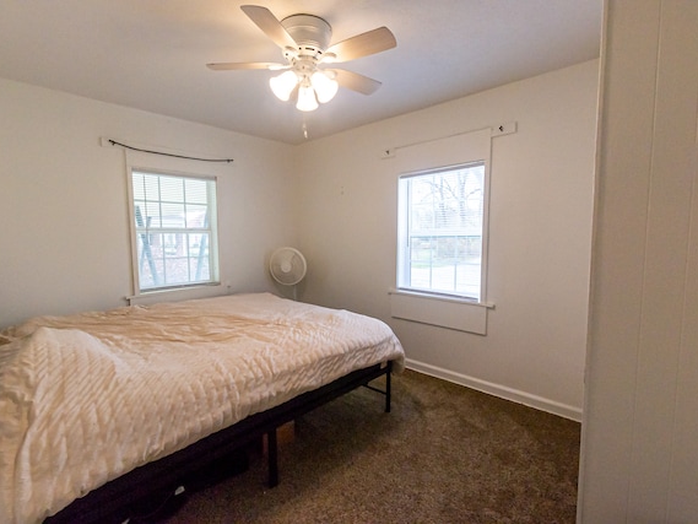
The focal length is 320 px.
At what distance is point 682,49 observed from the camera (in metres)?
0.73

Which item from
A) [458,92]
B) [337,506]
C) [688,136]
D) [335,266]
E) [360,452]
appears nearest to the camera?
[688,136]

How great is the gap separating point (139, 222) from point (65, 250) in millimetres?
621

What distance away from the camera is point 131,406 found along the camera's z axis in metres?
1.24

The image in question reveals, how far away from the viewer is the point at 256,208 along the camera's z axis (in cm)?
384

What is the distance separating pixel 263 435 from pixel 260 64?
6.46ft

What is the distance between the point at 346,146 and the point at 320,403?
274cm

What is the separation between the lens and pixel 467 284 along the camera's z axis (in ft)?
9.72

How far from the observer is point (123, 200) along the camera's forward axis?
281cm

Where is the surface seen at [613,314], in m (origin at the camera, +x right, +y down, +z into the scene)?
(0.65, 0.13, 0.84)

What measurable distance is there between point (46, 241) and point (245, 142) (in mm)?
2120

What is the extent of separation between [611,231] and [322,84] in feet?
5.00

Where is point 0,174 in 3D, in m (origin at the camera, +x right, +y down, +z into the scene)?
(-2.53, -0.63, 2.22)

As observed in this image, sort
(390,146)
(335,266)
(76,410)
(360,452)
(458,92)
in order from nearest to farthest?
(76,410), (360,452), (458,92), (390,146), (335,266)

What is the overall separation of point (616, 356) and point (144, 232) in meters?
3.45

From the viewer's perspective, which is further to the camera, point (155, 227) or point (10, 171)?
point (155, 227)

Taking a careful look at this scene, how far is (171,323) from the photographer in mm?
2376

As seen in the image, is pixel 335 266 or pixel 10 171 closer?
pixel 10 171

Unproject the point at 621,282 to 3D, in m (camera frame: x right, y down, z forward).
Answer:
(0.66, 0.05, 0.83)

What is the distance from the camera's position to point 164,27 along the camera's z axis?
5.64 ft

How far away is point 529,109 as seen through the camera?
8.16ft

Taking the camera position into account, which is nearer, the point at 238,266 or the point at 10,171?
the point at 10,171

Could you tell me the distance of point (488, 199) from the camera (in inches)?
107
